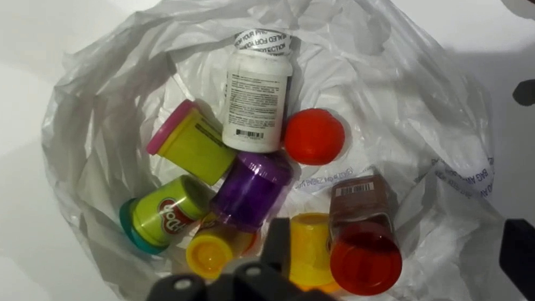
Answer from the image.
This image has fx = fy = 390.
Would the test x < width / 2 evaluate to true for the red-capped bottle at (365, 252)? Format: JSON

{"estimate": "no"}

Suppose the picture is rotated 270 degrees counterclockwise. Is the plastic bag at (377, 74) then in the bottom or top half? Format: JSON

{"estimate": "bottom"}

